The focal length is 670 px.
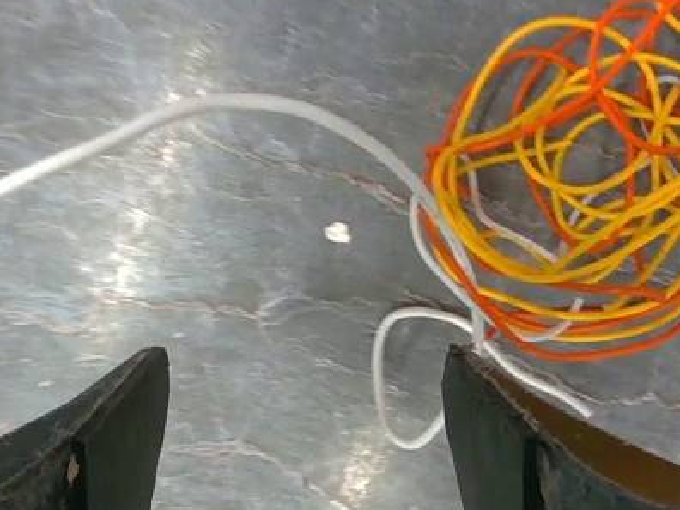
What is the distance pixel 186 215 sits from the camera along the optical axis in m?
0.202

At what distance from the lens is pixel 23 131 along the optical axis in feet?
0.662

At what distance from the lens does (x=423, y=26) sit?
0.616 ft

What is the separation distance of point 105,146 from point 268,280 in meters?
0.063

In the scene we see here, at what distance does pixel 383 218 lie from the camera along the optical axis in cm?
19.7

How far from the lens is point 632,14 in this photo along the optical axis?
0.180 metres

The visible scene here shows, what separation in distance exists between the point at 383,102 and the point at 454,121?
20mm

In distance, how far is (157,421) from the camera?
0.137 m

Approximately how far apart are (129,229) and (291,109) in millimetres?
62

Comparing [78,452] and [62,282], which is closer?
[78,452]

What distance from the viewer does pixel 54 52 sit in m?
0.197

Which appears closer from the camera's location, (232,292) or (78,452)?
(78,452)

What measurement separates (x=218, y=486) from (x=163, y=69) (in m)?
0.132

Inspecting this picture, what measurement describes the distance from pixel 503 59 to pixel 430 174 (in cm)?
3.7

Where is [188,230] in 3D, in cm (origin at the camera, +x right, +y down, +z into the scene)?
(-4.6, -0.7, 20.3)

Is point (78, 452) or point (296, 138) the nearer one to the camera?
point (78, 452)

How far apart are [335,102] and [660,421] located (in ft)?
0.441

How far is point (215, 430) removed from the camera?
8.39 inches

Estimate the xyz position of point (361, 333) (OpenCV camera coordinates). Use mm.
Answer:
(6, 24, 204)

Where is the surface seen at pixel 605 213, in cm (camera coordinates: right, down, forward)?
(6.9, -1.1, 17.9)

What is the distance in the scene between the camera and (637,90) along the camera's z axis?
18.4cm
